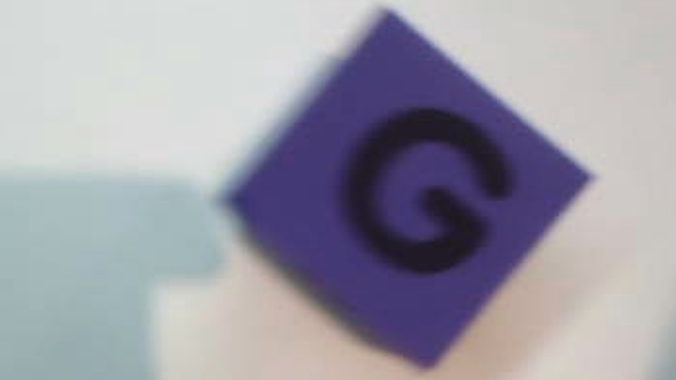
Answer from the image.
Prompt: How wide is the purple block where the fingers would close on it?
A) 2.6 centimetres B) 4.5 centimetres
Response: B)

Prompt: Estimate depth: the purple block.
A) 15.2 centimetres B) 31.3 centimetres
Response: A)

